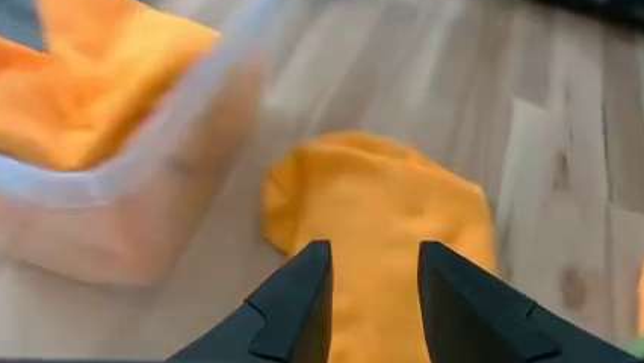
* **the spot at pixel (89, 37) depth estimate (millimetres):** 300
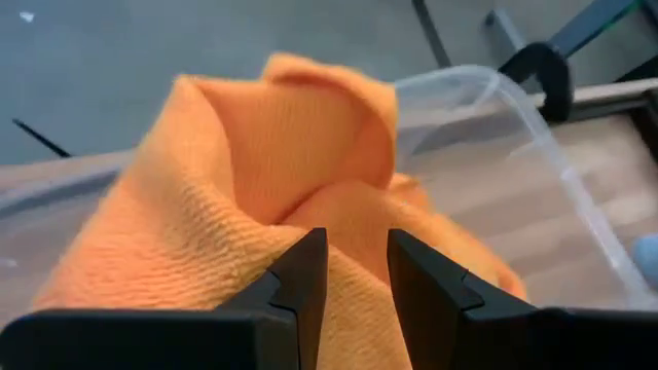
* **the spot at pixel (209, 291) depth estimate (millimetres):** 96
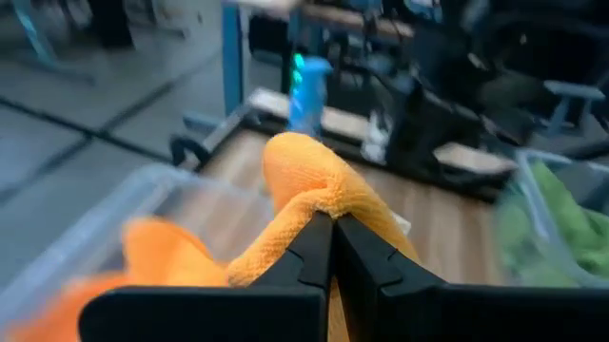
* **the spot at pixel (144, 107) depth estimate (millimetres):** 2240
